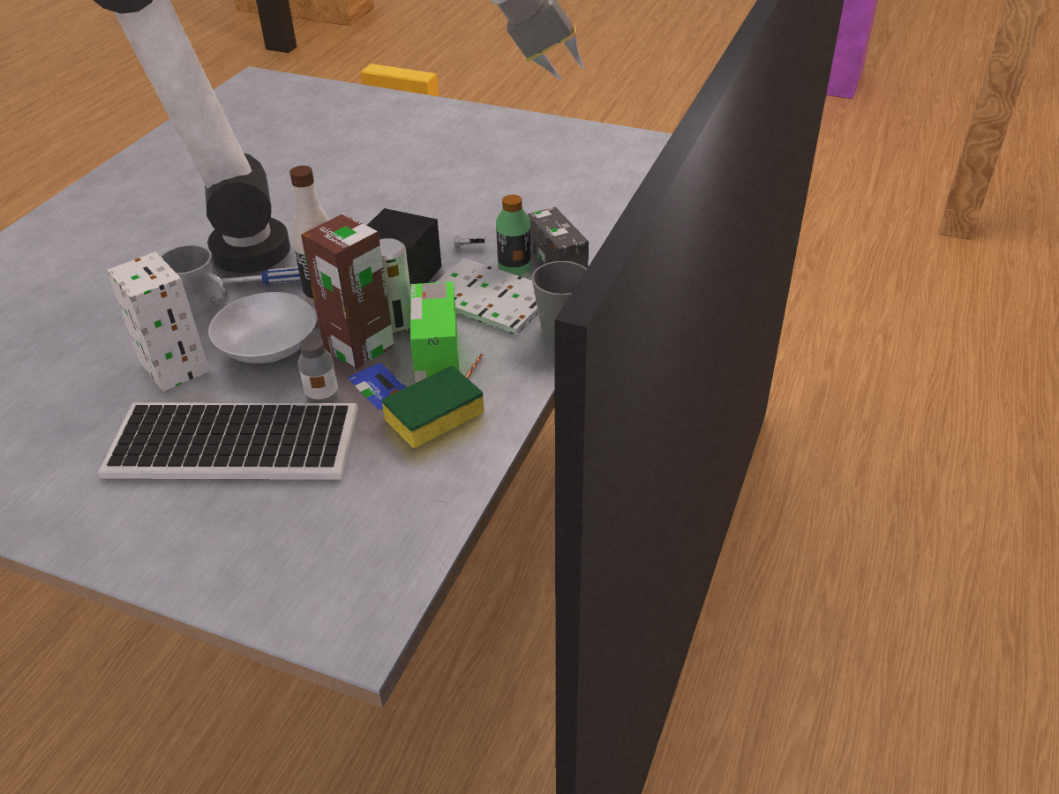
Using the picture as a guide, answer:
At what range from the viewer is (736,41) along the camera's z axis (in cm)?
87.8

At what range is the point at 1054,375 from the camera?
2335 mm

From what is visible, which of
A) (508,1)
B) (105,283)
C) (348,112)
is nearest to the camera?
(508,1)

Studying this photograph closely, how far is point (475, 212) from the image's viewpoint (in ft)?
5.504

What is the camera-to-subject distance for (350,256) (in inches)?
49.51

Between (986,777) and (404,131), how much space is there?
1.544 m

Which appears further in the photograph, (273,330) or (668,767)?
(668,767)

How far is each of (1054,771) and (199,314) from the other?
1.543 m

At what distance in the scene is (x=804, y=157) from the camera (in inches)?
63.95

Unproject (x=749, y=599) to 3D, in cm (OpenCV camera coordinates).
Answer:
(42.0, 38.6, 186.0)

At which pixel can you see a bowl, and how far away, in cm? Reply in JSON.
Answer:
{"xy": [263, 326], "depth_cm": 143.3}

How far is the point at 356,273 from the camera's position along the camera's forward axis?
1.280 m

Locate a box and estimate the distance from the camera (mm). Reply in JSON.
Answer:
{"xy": [557, 238], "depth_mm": 1497}

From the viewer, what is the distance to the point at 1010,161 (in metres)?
3.132

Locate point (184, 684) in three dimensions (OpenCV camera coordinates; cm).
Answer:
(-61.6, 51.4, 174.4)

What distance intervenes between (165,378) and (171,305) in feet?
0.365

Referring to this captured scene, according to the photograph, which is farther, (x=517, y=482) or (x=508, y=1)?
(x=517, y=482)

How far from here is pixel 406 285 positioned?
1379mm

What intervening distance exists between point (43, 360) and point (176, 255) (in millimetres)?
241
